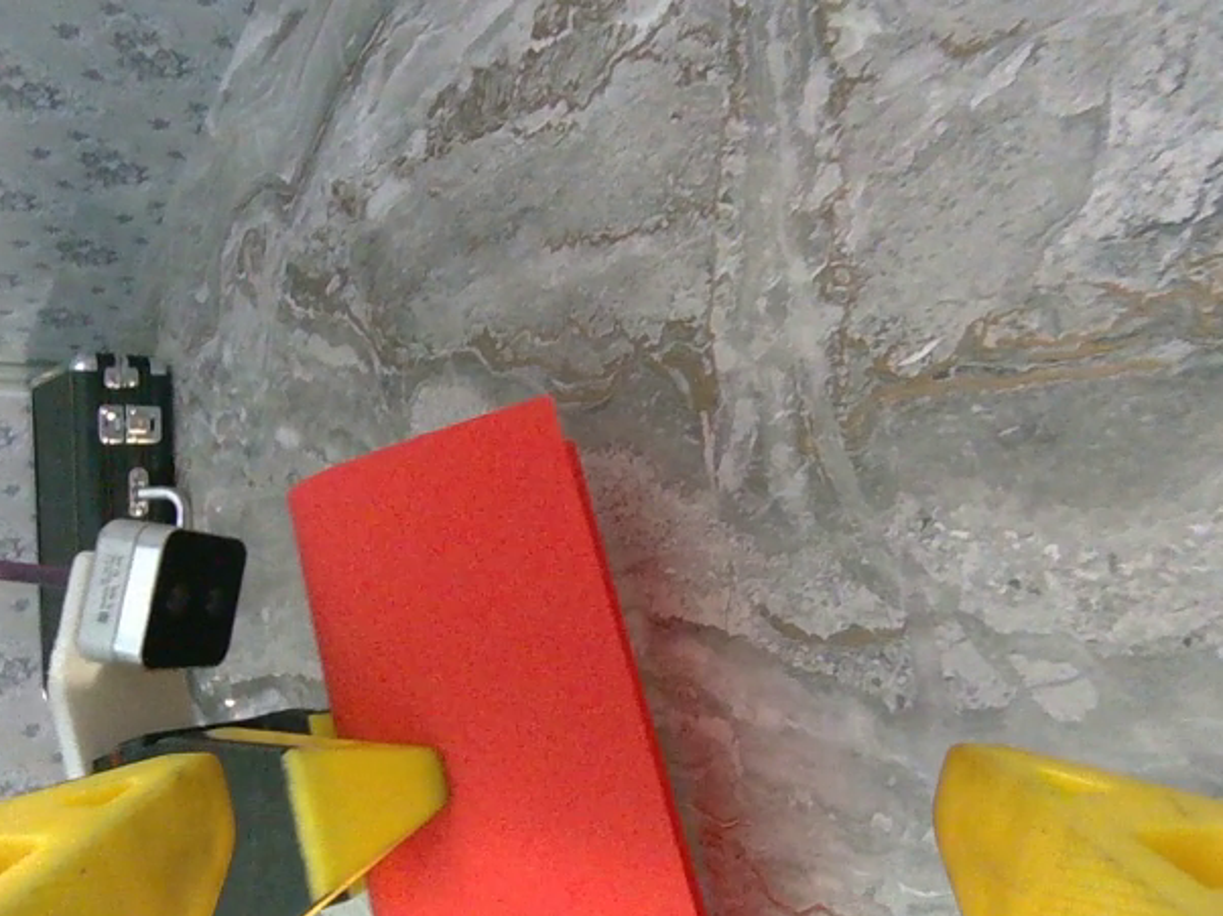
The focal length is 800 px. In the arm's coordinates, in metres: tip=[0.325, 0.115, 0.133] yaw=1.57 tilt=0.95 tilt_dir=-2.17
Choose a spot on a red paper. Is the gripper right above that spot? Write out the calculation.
Red paper: pixel (494, 691)
Where the gripper would land: (996, 655)
Error right in the picture ≈ -0.100 m
Error up in the picture ≈ -0.013 m
Picture right, in the arm's axes = (cos(yaw), sin(yaw)) = (cos(1.57), sin(1.57)) = (0.001, 1.000)
Picture up, in the arm's axes = (-sin(yaw), cos(yaw)) = (-1.000, 0.001)
Move = error right × picture right + error up × picture up = -0.100 × (0.001, 1.000) + (-0.013) × (-1.000, 0.001) = (0.013, -0.100) m
Goal = tip + move = (0.325, 0.115) + (0.013, -0.100) = (0.338, 0.015) m
Length of the move = √(0.013² + (-0.100)²) = 0.101 m
Lined up (within 0.02 m)? 0.101 ≥ 0.02, so no
